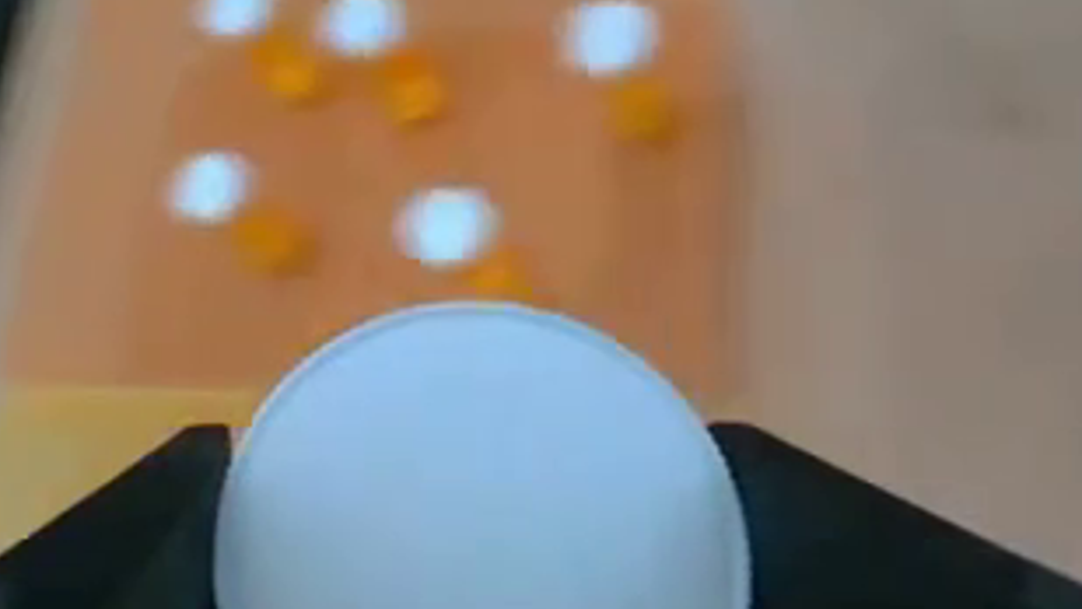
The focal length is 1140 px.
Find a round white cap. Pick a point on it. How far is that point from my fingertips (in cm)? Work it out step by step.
Where the fingertips would meet: at (478, 481), depth ≈ 11.0 cm
Round white cap: at (484, 558), depth ≈ 8.8 cm
Ahead = object depth - fingertip depth = 8.8 - 11.0 = -2.2 cm
Right of the fingertips ≈ -0.1 cm
Down from the fingertips ≈ 0.2 cm
Total distance = sqrt(ahead^2 + right^2 + down^2) = sqrt((-2.2)^2 + (-0.1)^2 + 0.2^2) = 2.2 cm
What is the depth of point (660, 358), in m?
0.38
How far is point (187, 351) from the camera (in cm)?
45.2
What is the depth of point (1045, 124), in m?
0.36
